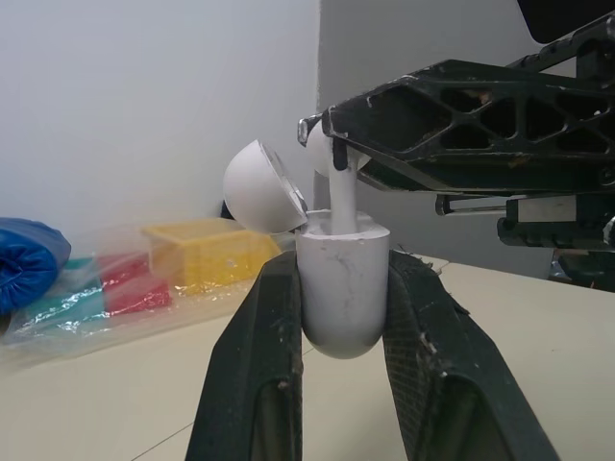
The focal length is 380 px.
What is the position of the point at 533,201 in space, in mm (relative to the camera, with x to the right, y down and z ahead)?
(67, -9, 110)

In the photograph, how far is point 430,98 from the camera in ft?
0.23

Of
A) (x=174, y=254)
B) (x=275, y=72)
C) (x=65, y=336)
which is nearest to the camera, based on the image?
(x=65, y=336)

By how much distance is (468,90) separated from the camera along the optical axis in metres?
0.07

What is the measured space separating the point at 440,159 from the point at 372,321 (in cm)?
3.5

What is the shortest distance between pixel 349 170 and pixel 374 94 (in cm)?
1.5

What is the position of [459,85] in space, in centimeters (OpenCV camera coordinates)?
(2.8, -2.7, 6.9)

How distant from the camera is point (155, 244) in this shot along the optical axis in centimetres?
52.9

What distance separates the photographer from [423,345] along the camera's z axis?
61 millimetres

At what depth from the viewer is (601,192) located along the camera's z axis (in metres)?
0.09

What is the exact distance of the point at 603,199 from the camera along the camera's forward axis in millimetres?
88

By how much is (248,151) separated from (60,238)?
1.667ft

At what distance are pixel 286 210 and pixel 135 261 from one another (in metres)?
0.48

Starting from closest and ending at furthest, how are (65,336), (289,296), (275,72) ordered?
(289,296) < (65,336) < (275,72)

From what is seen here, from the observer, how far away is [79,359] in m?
0.34

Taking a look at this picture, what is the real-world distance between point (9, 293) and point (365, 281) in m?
0.45

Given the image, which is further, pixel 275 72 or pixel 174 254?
pixel 275 72

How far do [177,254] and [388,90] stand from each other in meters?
0.47

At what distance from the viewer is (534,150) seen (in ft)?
0.24

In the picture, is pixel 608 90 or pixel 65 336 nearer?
pixel 608 90

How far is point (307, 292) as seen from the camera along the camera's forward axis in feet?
0.26

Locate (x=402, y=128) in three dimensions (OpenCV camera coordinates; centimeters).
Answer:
(1.8, -2.0, 7.3)

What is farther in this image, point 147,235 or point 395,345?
point 147,235
